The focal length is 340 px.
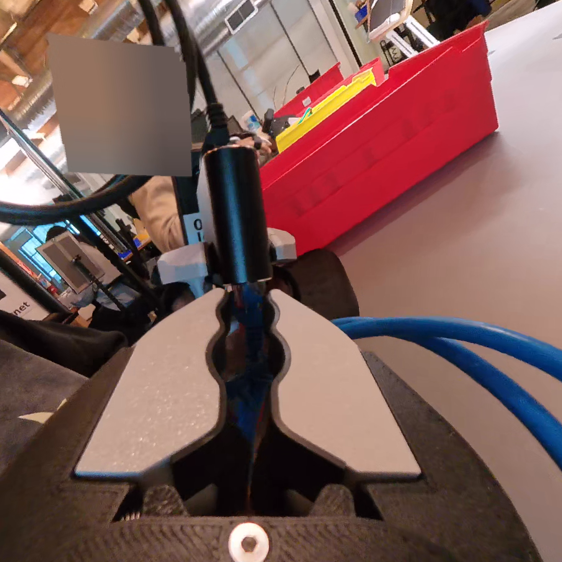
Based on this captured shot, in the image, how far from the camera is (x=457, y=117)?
0.395 metres

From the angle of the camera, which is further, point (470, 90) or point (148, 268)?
point (148, 268)

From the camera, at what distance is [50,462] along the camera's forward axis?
57 millimetres

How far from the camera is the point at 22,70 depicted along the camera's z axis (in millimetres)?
4055

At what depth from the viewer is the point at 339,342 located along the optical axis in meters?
0.098

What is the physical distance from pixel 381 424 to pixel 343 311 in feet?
0.652

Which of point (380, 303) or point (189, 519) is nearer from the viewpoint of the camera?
point (189, 519)

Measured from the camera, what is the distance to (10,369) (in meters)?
0.263

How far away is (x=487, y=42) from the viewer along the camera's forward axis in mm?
834

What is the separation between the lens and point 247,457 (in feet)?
0.511

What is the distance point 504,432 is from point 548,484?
25 mm

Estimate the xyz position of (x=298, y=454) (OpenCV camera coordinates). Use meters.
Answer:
(0.003, 0.036, 0.066)

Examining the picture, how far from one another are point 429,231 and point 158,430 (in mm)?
311

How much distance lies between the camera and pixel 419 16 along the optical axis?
13.694 ft

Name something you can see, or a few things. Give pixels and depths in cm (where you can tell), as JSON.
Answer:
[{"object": "red bin", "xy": [391, 146], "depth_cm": 39.1}, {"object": "blue ethernet cord", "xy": [524, 398]}, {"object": "switch", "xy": [236, 215], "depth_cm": 12.9}, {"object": "black cord", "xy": [29, 211]}]

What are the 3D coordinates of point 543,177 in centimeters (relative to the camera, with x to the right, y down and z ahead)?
(20.2, -7.6, 29.5)

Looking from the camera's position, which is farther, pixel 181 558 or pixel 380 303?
pixel 380 303

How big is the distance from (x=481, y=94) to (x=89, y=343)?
19.87 inches
